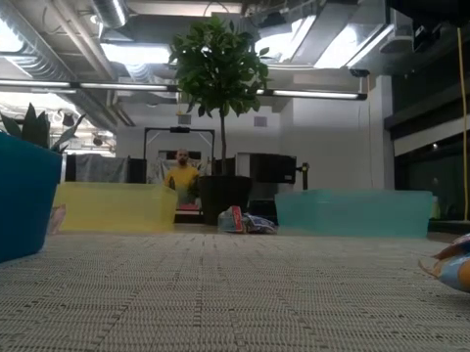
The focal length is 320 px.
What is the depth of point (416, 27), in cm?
49.1
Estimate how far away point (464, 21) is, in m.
0.41
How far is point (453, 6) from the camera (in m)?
0.38
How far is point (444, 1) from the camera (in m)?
0.38
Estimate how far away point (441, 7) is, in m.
0.39
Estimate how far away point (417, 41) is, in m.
0.49
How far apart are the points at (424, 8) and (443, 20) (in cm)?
4.3
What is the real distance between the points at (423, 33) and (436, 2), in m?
0.11
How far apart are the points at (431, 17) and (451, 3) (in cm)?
3.4
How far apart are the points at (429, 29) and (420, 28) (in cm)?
5.7
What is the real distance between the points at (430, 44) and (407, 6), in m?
0.09
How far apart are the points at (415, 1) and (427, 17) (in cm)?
3.2
